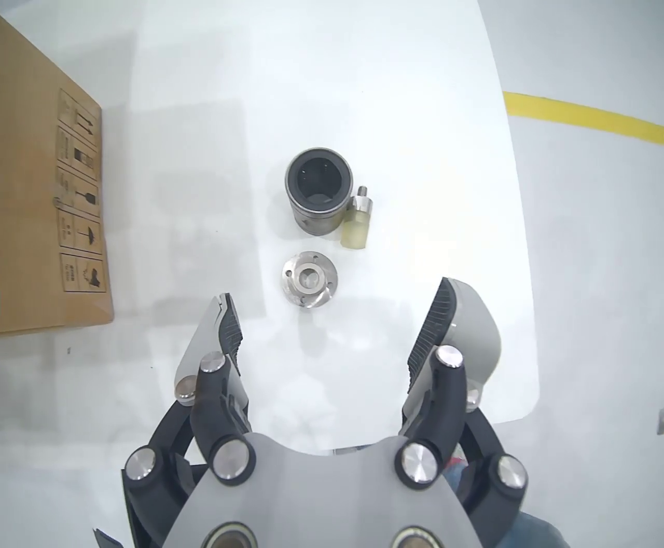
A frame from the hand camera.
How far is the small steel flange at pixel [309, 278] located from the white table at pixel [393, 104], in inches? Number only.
8.5
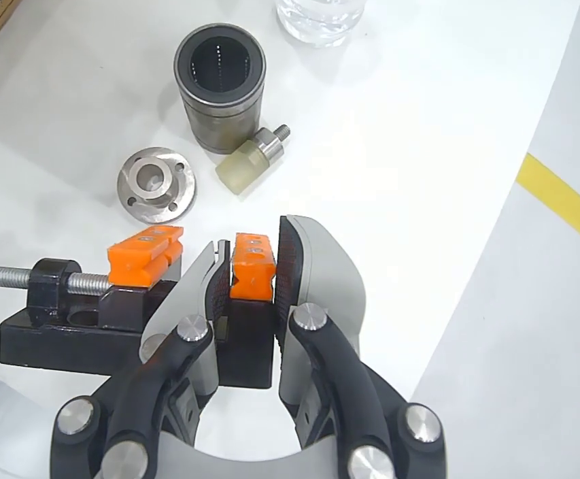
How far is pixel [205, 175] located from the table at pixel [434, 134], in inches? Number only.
7.4
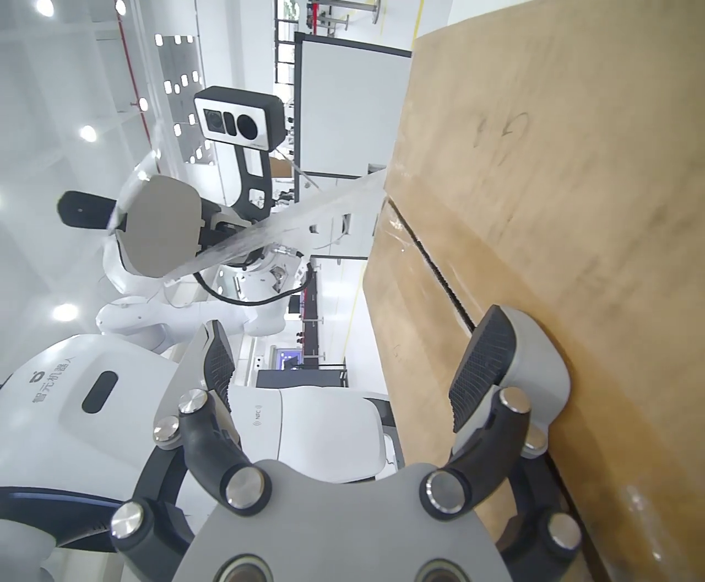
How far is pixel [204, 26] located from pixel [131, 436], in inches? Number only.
234.9
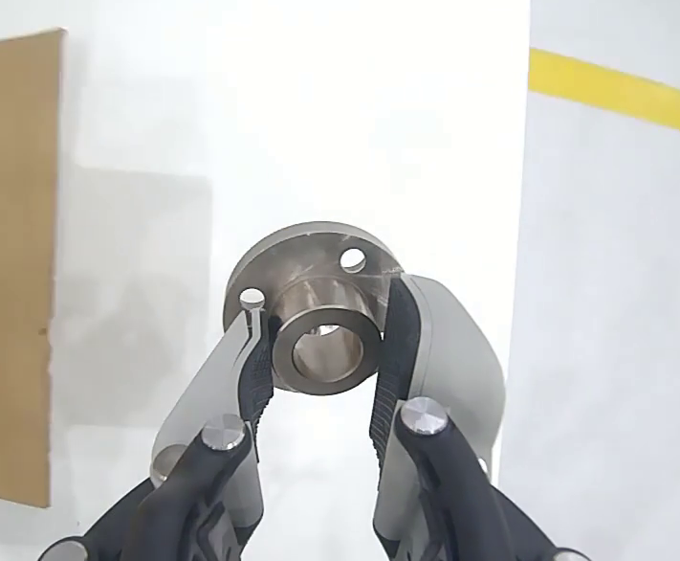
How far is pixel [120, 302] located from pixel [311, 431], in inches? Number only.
8.2
